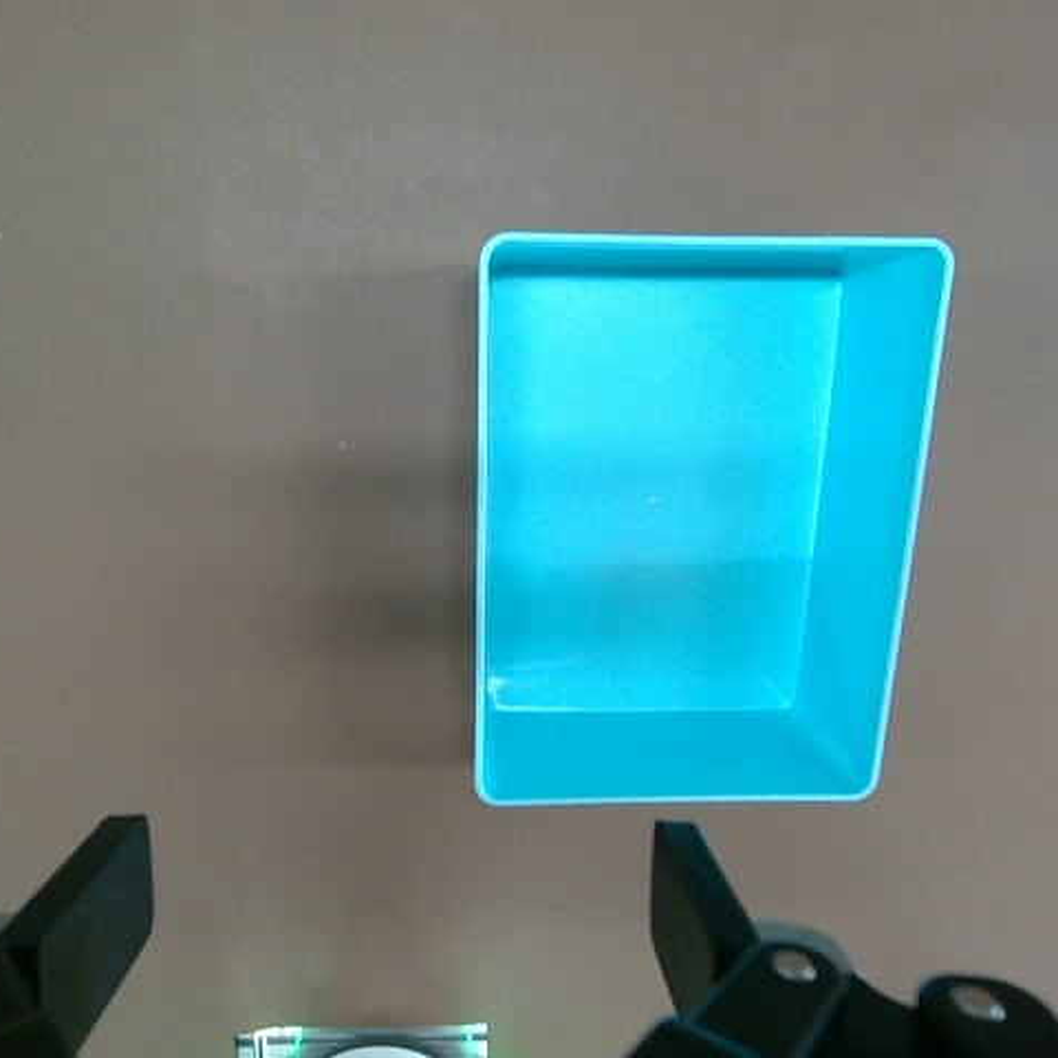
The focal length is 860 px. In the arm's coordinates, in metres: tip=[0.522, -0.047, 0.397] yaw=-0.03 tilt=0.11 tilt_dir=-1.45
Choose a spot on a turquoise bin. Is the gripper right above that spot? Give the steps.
Turquoise bin: pixel (708, 402)
Going straight down, the gripper lands at: (432, 485)
Error right in the picture ≈ 0.178 m
Error up in the picture ≈ 0.051 m
Picture right, in the arm's axes = (cos(yaw), sin(yaw)) = (cos(-0.03), sin(-0.03)) = (1.000, -0.030)
Picture up, in the arm's axes = (-sin(yaw), cos(yaw)) = (0.030, 1.000)
Move = error right × picture right + error up × picture up = 0.178 × (1.000, -0.030) + 0.051 × (0.030, 1.000) = (0.180, 0.046) m
Target = tip + move = (0.522, -0.047) + (0.180, 0.046) = (0.702, -0.001) m
Distance to move = √(0.180² + 0.046²) = 0.186 m
Lined up (within 0.02 m)? 0.186 ≥ 0.02, so no
